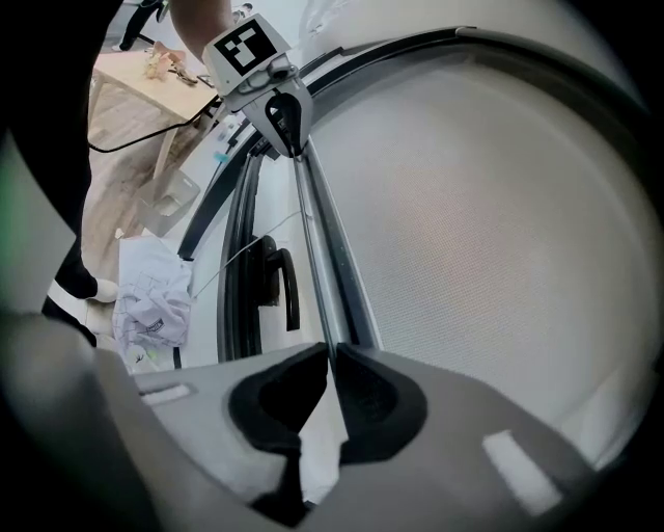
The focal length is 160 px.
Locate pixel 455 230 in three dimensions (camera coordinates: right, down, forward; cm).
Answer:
(14.8, -4.2, 15.8)

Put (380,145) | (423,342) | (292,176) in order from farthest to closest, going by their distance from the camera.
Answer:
(292,176), (380,145), (423,342)

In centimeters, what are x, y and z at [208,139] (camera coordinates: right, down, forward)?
(-147.5, -148.0, 125.1)

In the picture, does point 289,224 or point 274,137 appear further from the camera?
point 289,224

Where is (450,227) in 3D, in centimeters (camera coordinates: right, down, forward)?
(14.3, -4.6, 16.0)

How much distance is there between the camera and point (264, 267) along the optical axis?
239 millimetres

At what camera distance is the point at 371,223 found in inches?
8.36

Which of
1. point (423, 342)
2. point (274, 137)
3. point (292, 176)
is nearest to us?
point (423, 342)

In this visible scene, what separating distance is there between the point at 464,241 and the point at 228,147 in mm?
2504

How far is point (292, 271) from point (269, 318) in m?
0.082

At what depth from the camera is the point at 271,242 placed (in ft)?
0.914

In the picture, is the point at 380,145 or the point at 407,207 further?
the point at 380,145

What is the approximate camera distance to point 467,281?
0.471 ft

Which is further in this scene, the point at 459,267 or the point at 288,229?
the point at 288,229

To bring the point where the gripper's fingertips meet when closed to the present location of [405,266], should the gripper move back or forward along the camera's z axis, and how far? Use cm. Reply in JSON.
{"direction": "forward", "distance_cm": 6.8}

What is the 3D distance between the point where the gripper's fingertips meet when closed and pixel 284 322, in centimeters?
15.7

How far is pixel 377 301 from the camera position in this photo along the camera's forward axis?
17.8 centimetres

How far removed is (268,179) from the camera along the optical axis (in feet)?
1.228

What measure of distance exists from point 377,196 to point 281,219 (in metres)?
0.200

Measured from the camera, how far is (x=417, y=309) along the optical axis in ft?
0.512

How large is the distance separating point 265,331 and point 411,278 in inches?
8.33

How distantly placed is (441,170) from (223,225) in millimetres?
696

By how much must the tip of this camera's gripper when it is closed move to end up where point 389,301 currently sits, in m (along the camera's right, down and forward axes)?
(0.072, -0.011, 0.065)

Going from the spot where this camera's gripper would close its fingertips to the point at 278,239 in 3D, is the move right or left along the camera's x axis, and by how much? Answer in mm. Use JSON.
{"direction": "left", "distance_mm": 101}

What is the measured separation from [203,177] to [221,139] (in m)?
0.863

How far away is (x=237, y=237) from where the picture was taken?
25.2 centimetres

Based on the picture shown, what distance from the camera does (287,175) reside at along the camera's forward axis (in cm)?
36.0
